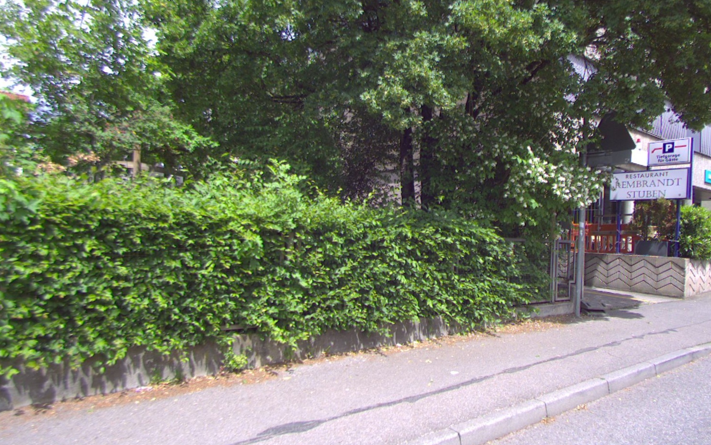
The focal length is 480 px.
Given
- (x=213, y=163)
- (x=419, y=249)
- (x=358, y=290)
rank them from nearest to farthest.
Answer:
(x=358, y=290), (x=419, y=249), (x=213, y=163)

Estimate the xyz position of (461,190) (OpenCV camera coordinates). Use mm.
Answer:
(1612, -467, 7138)

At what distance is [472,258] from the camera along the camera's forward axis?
243 inches

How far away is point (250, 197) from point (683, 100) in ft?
22.0

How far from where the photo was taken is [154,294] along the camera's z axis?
12.9ft

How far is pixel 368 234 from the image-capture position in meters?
5.13

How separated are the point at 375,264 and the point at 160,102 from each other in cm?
351

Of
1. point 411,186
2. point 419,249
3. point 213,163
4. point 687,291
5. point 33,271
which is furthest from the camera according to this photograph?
point 687,291

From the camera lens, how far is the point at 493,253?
251 inches

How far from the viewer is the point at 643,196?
36.7 feet

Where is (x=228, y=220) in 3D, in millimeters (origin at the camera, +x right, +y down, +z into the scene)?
(-1158, -15, 4438)

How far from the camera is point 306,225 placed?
4.74m

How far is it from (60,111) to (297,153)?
2767 mm

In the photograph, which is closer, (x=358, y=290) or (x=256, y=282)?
(x=256, y=282)

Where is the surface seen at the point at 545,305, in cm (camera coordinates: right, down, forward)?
(289, 121, 707)

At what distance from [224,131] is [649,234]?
33.0 ft

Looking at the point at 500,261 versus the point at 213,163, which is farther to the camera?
the point at 213,163

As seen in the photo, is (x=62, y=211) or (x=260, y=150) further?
(x=260, y=150)

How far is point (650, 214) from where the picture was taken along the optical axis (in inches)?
442

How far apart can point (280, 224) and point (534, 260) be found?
4.35 metres

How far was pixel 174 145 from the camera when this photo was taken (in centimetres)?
728

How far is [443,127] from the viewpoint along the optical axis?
7179mm

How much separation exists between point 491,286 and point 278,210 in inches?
126
